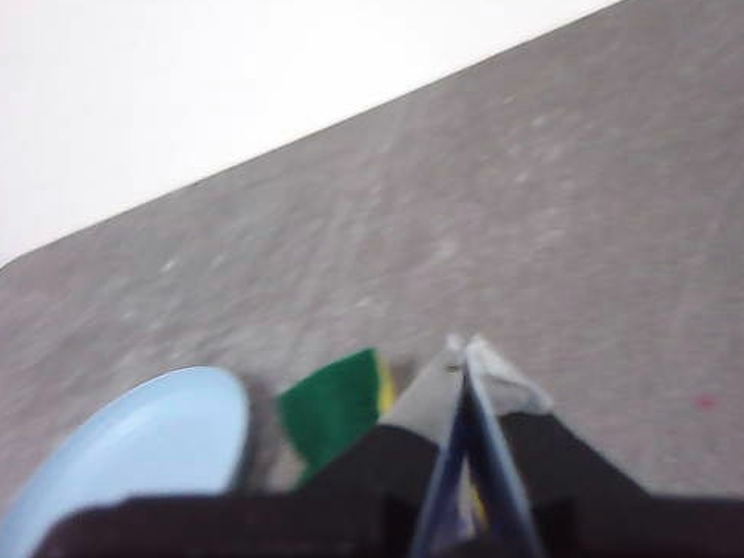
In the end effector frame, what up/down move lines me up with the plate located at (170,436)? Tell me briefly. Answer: Moving 245mm down aligns it.
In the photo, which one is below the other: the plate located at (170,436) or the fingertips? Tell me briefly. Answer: In the photo, the plate located at (170,436) is below the fingertips.
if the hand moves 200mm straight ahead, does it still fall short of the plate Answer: yes
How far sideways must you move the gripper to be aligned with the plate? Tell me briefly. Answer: Maybe 208mm to the left.
